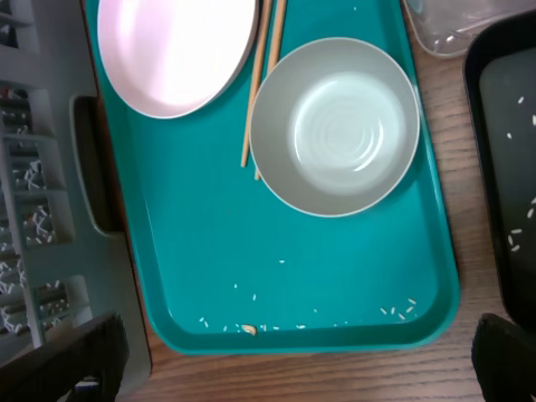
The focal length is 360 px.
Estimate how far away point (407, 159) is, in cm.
24.4
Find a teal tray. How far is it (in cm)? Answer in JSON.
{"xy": [260, 266], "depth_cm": 32.7}
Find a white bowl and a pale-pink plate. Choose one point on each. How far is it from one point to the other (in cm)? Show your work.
White bowl: pixel (337, 111), depth ≈ 28.3 cm
Pale-pink plate: pixel (175, 42), depth ≈ 34.7 cm
Difference in the image plane ≈ 17.0 cm
Depth difference = 34.7 − 28.3 = 6.4 cm
Total distance = √(difference in the image plane² + depth difference²) = √(17.0² + 6.4²) = 18.2 cm
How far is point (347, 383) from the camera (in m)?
0.305
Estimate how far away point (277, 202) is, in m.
0.315
